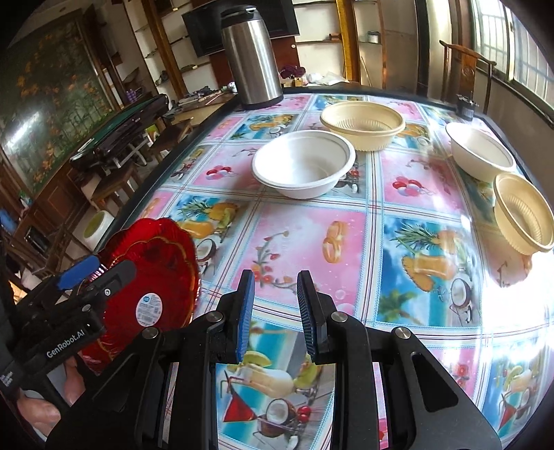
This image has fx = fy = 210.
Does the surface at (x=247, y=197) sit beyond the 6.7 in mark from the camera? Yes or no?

Yes.

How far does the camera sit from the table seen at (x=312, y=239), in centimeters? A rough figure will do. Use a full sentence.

The estimated depth of the table seen at (x=312, y=239) from the camera is 23 cm.

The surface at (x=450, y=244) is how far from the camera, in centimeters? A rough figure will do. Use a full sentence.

Relative to the camera, the surface at (x=450, y=244) sits at a depth of 18 cm.

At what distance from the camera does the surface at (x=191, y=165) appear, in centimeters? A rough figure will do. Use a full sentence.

From the lens, the surface at (x=191, y=165) is about 38 cm away.

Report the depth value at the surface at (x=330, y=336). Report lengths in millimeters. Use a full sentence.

Looking through the camera, the surface at (x=330, y=336) is about 74 mm away.

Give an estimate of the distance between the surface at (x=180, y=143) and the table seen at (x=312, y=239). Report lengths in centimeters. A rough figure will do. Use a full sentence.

Going straight from the surface at (x=180, y=143) to the table seen at (x=312, y=239) covers 43 cm.

